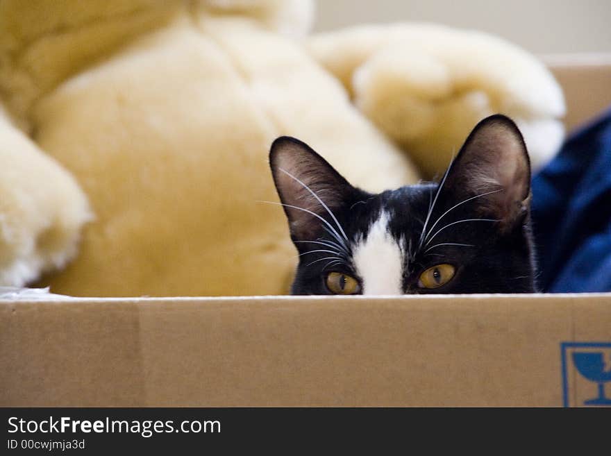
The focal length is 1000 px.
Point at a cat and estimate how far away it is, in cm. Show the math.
Pixel: (413, 223)
Opposite edges: (290, 227), (530, 218)
Apparent size = √((530 − 290)² + (227 − 218)²) = 240 px
Physical size ≈ 9.5 cm
Distance from the camera = focal length × physical size ÷ apparent size = 1000 × 9.5 ÷ 240 = 39.6 cm
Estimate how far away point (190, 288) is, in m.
0.480
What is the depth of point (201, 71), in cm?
51.3
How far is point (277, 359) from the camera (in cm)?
32.3
